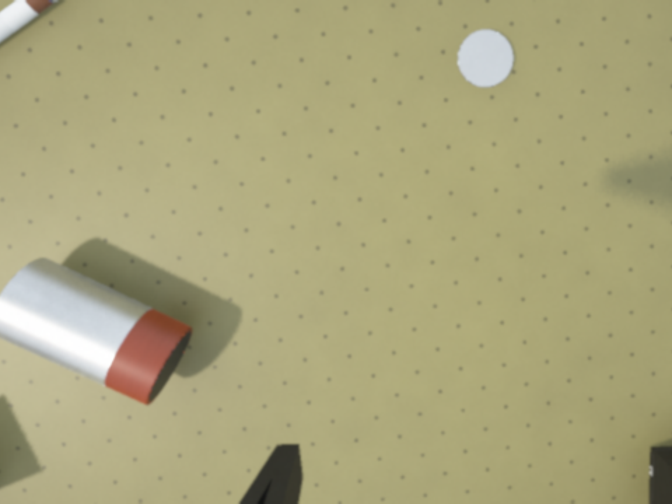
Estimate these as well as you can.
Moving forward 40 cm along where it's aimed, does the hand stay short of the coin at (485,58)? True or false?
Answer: false
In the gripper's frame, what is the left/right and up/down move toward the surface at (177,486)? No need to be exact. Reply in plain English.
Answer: Needs 12 cm left and 12 cm down to point at the surface at (177,486).
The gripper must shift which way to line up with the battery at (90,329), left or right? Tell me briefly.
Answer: left
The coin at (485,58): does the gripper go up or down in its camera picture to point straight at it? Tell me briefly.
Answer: Needs to go up.
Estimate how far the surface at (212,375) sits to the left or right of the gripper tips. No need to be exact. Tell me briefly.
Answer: Roughly 10 cm left.
